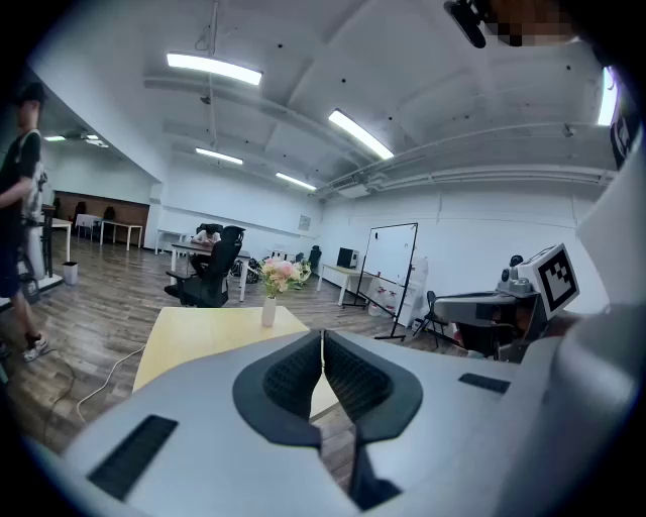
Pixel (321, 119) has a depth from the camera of 254.1 cm.
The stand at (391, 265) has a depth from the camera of 255.6 cm.
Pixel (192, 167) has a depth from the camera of 362.6 cm.
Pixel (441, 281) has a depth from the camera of 264.7 cm.
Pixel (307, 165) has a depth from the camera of 455.8 cm.
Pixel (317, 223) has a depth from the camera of 671.4 cm.
